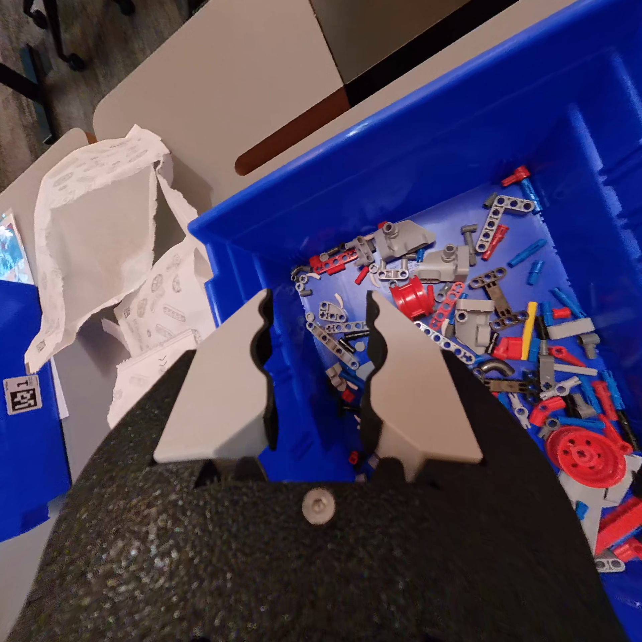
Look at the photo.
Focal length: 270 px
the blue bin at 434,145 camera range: 13.9 centimeters
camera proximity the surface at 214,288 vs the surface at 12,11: The surface at 214,288
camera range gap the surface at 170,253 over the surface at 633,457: 9.1 centimeters
